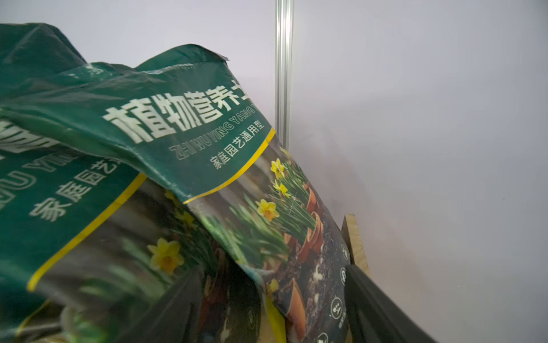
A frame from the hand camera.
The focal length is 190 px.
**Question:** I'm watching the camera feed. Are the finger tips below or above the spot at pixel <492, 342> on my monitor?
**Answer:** In the picture, the finger tips are above the spot at pixel <492, 342>.

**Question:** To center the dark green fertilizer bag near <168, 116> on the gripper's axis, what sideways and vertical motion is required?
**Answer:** The alignment correction needed for the dark green fertilizer bag near <168, 116> in the end effector's frame is 8.0 centimeters left and 5.5 centimeters up.

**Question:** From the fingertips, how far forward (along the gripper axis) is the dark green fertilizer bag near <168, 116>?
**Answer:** Approximately 8.4 centimeters.

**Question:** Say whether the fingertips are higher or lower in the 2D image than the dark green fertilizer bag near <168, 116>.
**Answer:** In the 2D image, the fingertips appear lower than the dark green fertilizer bag near <168, 116>.

